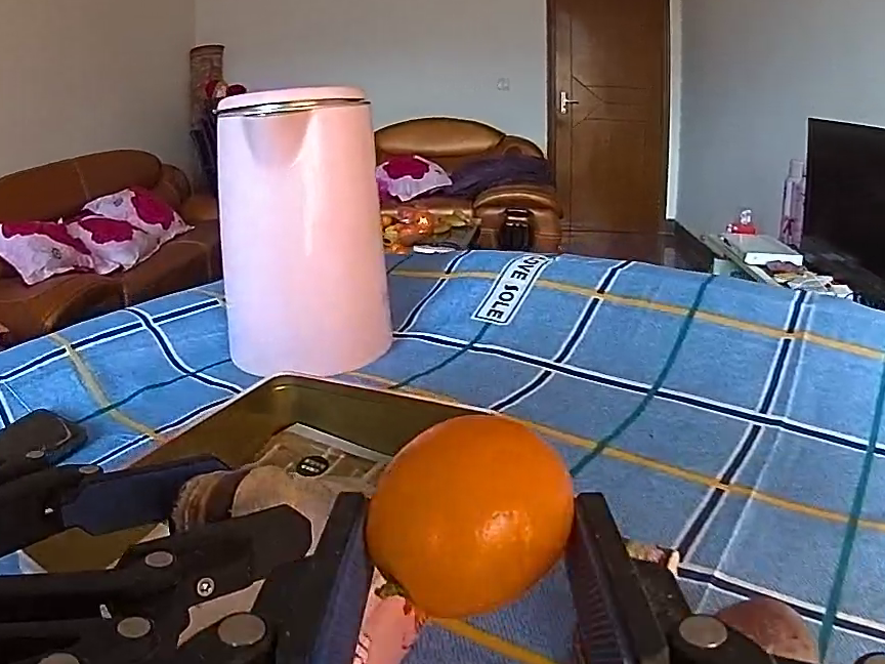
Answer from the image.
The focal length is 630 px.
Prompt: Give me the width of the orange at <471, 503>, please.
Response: 3.6 centimeters

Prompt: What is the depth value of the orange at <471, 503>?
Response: 10.1 centimeters

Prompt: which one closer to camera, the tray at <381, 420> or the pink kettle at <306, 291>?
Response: The tray

